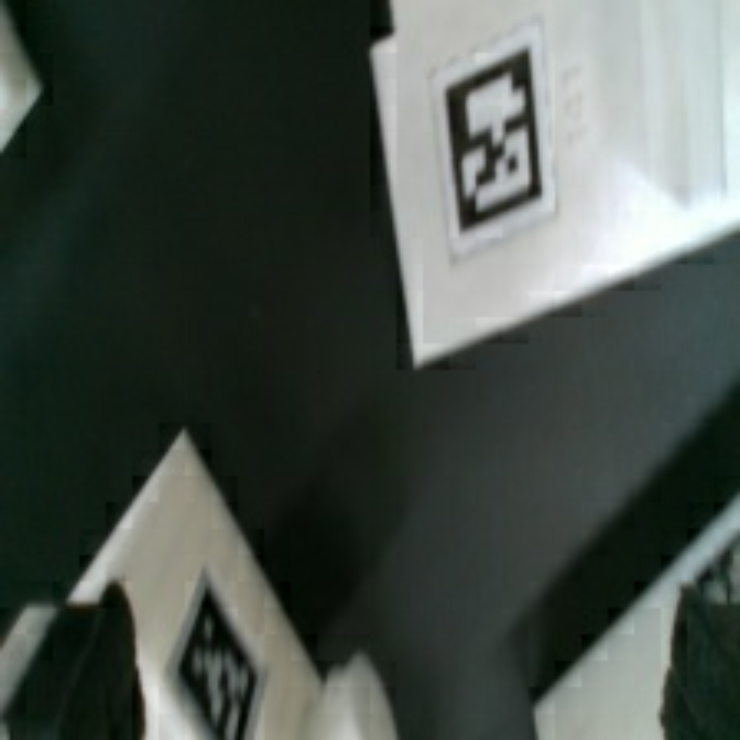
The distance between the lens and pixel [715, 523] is 15 centimeters.
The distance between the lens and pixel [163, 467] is 14 centimeters.
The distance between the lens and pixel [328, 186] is 14 centimeters.
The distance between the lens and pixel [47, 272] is 15 centimeters.
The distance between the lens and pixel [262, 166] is 14 centimeters.
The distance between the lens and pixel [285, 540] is 16 centimeters.
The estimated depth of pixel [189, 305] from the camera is 15 centimeters.
